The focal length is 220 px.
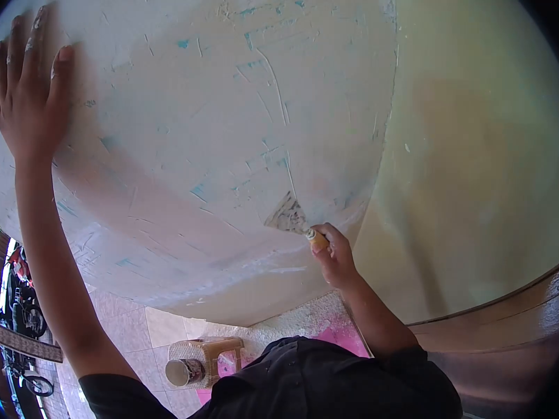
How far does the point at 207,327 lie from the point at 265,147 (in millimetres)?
1550

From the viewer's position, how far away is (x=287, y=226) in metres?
0.31

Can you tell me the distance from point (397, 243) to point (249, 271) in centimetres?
38.7

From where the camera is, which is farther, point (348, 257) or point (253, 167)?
point (348, 257)

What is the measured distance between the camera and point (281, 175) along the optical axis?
0.32m

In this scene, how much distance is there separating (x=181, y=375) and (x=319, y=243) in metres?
1.03

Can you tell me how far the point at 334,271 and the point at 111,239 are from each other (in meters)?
0.37

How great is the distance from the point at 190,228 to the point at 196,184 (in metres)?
0.10

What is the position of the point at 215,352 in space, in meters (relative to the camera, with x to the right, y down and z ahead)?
(-0.336, 0.780, 0.939)

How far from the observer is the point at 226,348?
3.527 feet

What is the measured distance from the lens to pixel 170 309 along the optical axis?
1.803 feet

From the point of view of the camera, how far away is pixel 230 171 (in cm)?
27.7

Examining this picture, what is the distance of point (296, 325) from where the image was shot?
1.32 meters

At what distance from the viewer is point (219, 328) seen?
1348 mm

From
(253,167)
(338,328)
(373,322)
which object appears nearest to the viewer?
(253,167)

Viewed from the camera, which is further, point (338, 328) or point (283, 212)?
point (338, 328)

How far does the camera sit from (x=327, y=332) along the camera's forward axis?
4.152 feet

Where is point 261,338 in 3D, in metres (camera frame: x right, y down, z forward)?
(-0.109, 0.898, 1.295)

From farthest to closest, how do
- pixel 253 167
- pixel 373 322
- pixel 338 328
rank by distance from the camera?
pixel 338 328 → pixel 373 322 → pixel 253 167

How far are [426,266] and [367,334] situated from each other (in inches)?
7.28

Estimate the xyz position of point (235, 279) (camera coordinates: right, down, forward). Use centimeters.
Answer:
(-11.9, 19.1, 55.3)

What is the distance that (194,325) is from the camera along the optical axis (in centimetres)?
138.4
